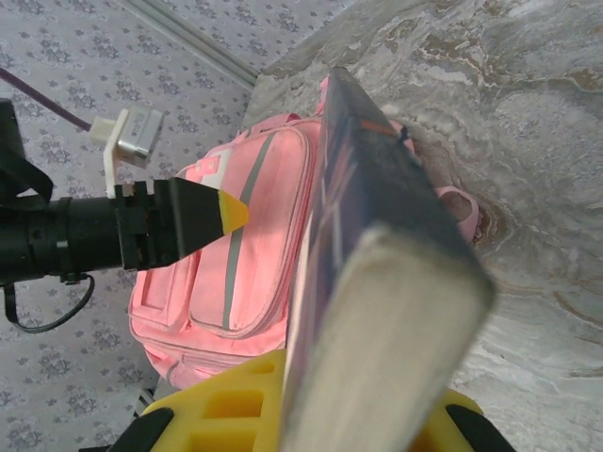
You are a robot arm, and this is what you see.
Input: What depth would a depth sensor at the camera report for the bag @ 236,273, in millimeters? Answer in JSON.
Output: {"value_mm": 355}
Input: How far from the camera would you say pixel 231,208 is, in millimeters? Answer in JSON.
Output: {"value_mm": 293}
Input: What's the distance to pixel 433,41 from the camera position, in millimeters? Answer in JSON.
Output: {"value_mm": 416}
